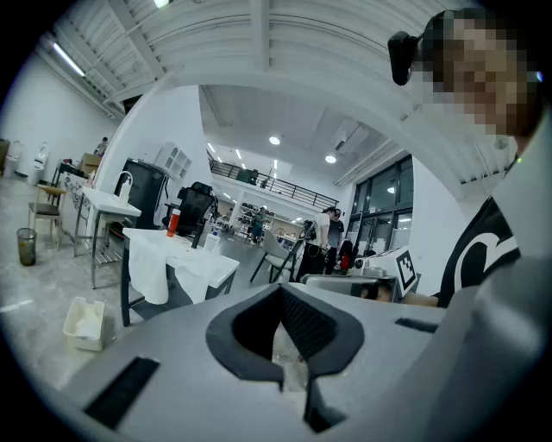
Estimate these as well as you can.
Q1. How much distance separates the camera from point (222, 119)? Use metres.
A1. approximately 5.74 metres

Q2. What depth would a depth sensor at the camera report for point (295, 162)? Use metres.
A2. approximately 6.98 metres

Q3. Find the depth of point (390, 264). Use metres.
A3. approximately 0.16 metres

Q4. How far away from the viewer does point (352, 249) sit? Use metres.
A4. approximately 4.88 metres

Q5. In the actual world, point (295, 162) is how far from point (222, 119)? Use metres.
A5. approximately 4.68 metres

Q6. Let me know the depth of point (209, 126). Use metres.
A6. approximately 6.10 metres

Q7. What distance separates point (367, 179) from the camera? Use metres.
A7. approximately 5.16 metres

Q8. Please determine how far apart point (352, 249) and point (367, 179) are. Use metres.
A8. approximately 3.22 metres

